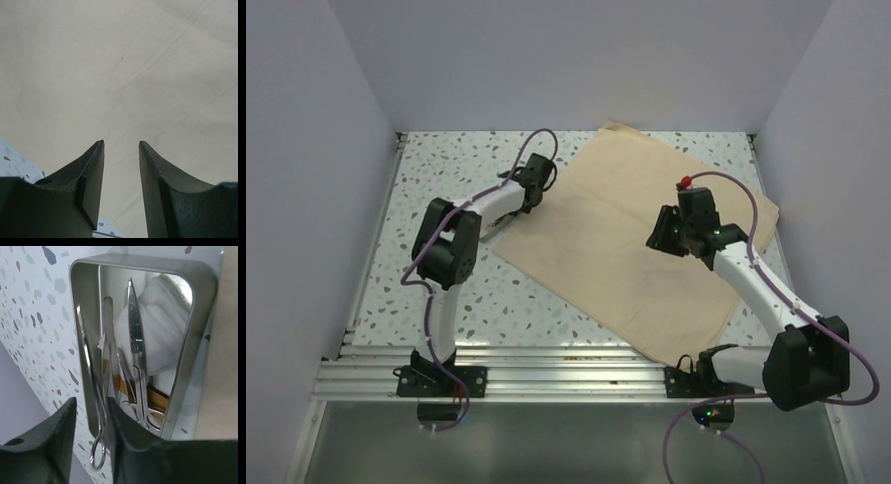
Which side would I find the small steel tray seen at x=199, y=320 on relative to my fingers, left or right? Right
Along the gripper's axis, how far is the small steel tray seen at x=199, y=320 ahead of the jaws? 0.6 centimeters
